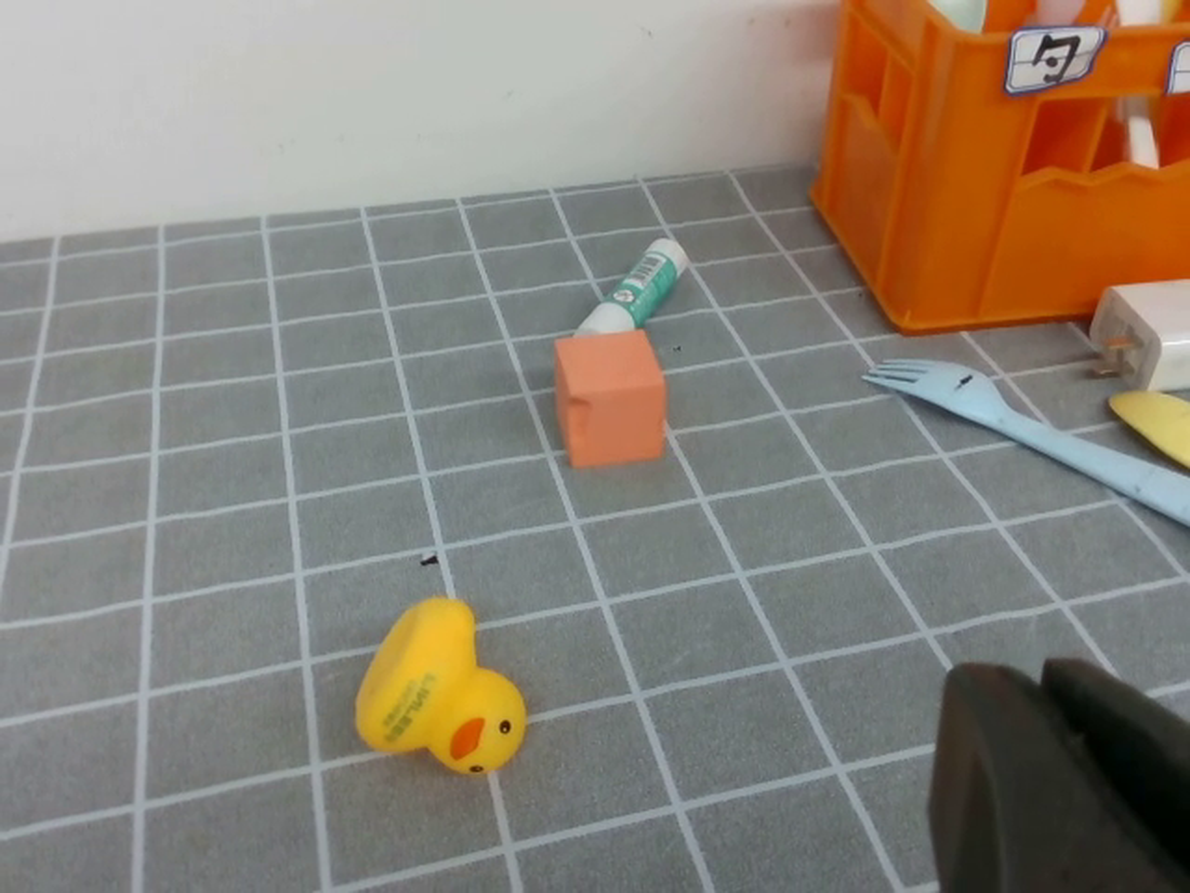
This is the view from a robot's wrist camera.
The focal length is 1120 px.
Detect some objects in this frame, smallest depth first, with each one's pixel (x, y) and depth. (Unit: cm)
yellow plastic object: [424, 685]; 30.9 cm
orange block: [610, 389]; 41.4 cm
yellow plastic object: [1163, 421]; 43.9 cm
light blue fork: [962, 391]; 45.2 cm
orange plastic crate: [960, 198]; 45.7 cm
green and white tube: [644, 291]; 50.1 cm

